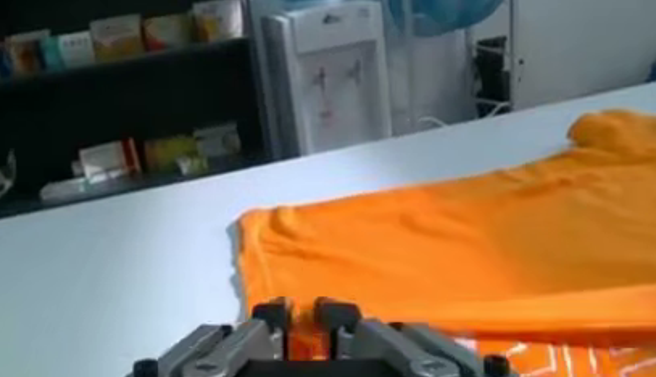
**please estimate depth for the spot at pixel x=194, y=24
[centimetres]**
161.3 cm.

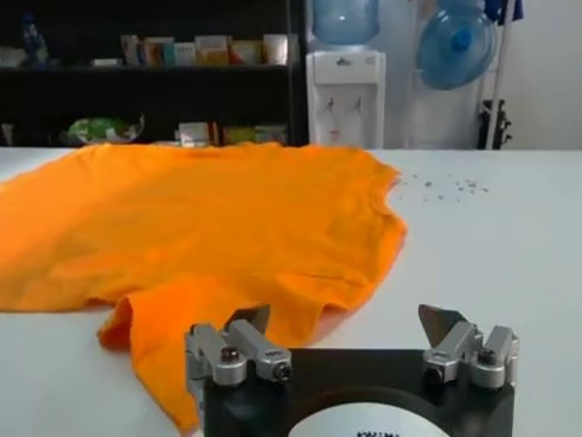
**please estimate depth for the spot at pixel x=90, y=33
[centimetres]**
193.9 cm.

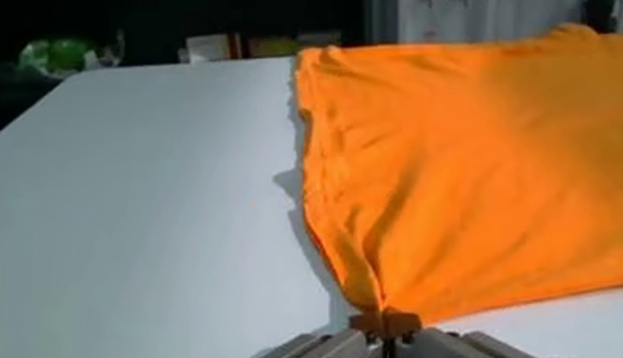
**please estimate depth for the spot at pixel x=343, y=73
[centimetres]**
52.6 cm.

